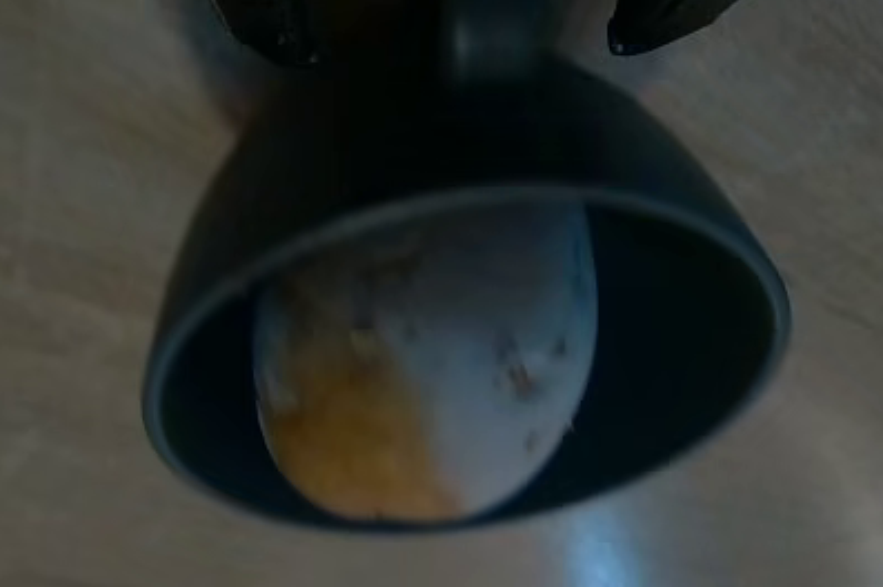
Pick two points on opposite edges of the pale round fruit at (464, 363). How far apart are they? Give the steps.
True span ≈ 5.4 cm
Edge pixels: (256, 388), (592, 349)
Span in the image = √((592 - 256)² + (388 - 349)²) = 338 px
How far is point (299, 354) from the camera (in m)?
0.134
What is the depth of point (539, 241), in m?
0.132
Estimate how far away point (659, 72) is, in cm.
15.9
